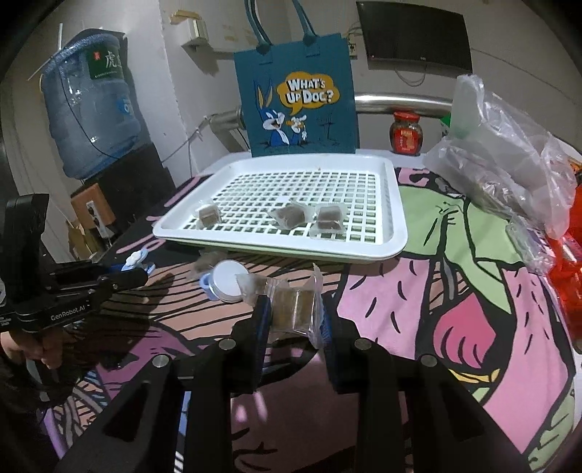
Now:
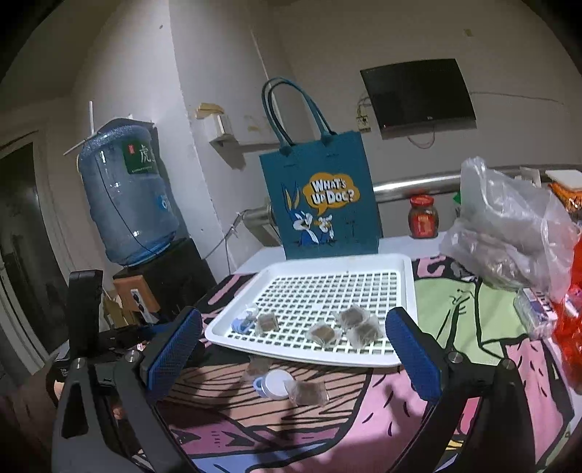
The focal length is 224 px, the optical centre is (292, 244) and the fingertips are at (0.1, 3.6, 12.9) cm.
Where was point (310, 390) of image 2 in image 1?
[268, 287]
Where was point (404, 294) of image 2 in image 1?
[385, 194]
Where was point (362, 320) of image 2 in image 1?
[335, 213]
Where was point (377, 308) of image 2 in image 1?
[353, 208]
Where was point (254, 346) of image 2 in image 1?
[205, 236]
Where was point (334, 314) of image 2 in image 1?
[302, 206]
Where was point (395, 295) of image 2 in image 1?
[374, 197]
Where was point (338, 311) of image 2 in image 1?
[307, 203]
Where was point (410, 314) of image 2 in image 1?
[394, 211]
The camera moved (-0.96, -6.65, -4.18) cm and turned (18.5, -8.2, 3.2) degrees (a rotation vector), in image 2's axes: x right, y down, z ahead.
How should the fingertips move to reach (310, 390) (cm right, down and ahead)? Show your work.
In image 1: (268, 287)
Lens distortion: too large to triangulate
Depth ≈ 20.5 cm
Right of the camera ≈ 1.9 cm
Down from the camera ≈ 15.9 cm
Offset = (right, down, depth) - fingertips = (1.9, 15.9, 20.5) - (0.1, 3.6, 12.9) = (1.8, 12.3, 7.6) cm
Between the fingers? no
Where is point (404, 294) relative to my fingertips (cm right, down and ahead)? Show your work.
In image 1: (385, 194)
Lens distortion: too large to triangulate
Depth ≈ 30.8 cm
Right of the camera ≈ 17.2 cm
Down from the camera ≈ 7.8 cm
Offset = (right, down, depth) - fingertips = (17.2, 7.8, 30.8) - (0.1, 3.6, 12.9) = (17.1, 4.2, 17.9) cm
Between the fingers? no
